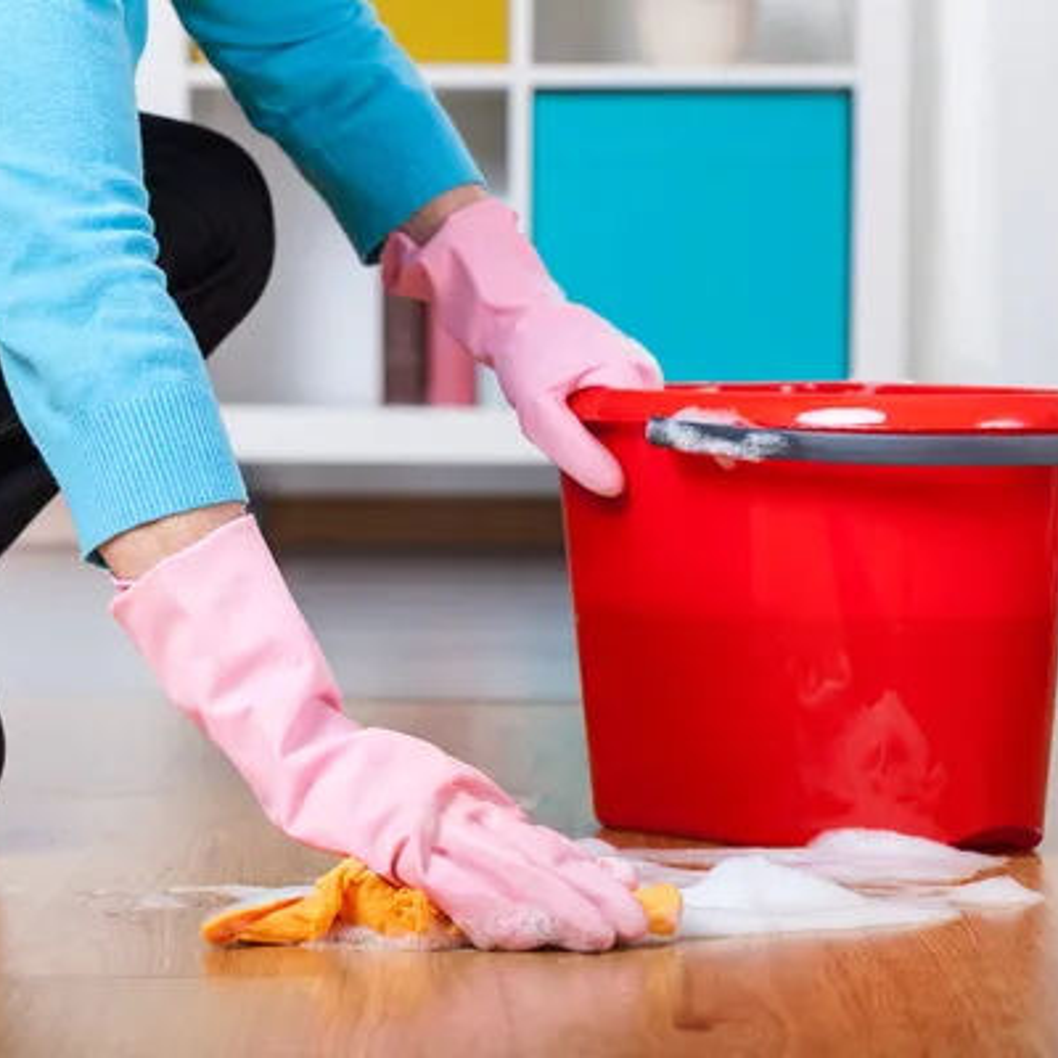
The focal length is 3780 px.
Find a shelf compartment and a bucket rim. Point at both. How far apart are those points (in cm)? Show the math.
Shelf compartment: pixel (704, 223), depth ~ 390.9 cm
Bucket rim: pixel (858, 408), depth ~ 194.1 cm
Offset in the image plane ~ 27.4 cm
Depth offset = 390.9 - 194.1 = 196.8 cm
Total distance = sqrt(offset in the image plane**2 + depth offset**2) = sqrt(27.4**2 + 196.8**2) = 198.7 cm
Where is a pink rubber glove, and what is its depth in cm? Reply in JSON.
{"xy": [355, 765], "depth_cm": 177.3}
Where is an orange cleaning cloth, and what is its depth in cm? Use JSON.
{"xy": [379, 913], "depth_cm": 180.2}
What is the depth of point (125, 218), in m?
1.799
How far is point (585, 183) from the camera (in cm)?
390.9
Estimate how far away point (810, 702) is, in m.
2.000
